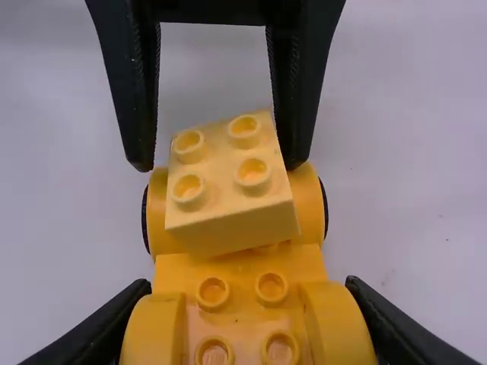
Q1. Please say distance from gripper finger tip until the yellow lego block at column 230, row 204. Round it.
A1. approx 4 centimeters

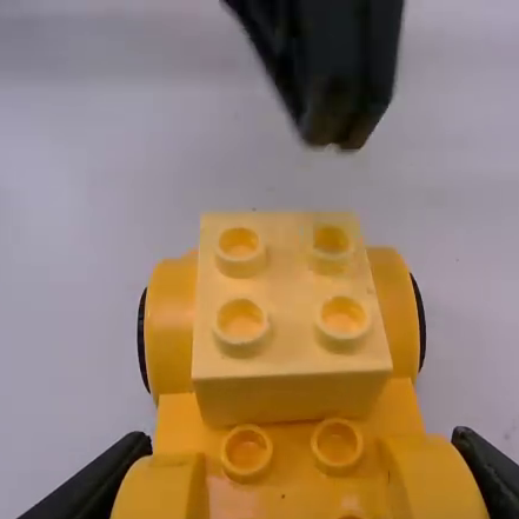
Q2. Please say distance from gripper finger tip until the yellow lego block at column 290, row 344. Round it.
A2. approx 3 centimeters

